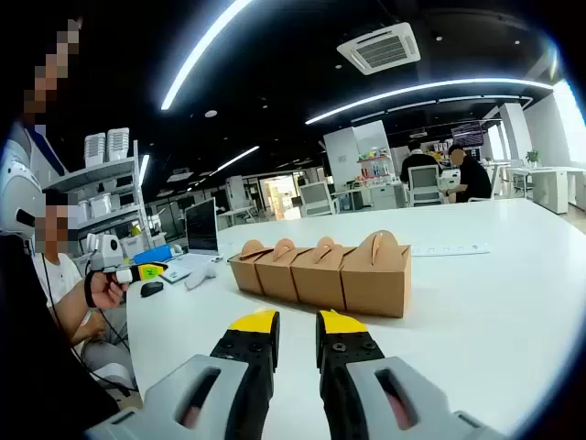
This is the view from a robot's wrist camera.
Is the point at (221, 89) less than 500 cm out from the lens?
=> Yes
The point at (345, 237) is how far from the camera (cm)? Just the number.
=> 68.6
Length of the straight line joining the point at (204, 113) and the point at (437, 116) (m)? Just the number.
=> 5.678
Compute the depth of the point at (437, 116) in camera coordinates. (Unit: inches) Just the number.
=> 147.1
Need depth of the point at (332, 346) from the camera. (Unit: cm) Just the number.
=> 7.3
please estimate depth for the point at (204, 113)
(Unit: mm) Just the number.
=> 2569
